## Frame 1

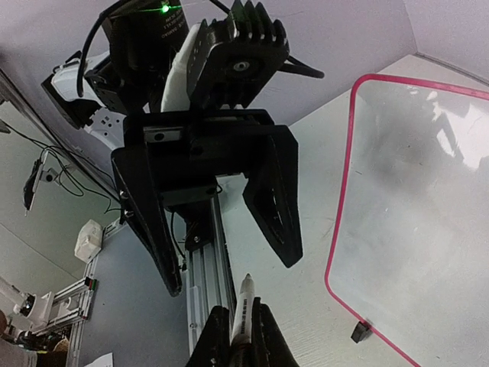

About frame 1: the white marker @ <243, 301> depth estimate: 90 mm.
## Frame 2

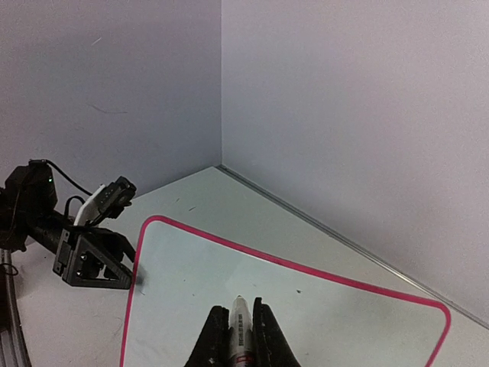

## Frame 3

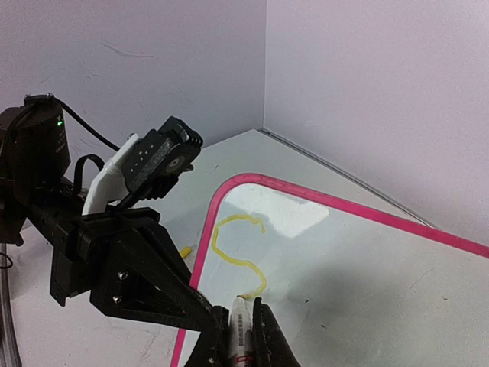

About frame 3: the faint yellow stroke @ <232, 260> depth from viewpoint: 147 mm.
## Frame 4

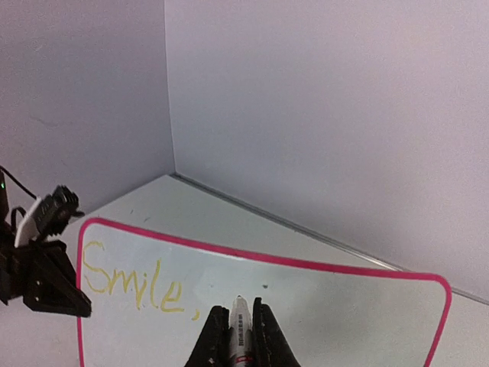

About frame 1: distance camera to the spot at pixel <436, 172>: 173 mm.
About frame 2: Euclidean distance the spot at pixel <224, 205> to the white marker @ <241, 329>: 658 mm.
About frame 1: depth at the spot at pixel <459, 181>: 155 mm.
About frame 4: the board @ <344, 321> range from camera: 173 mm.
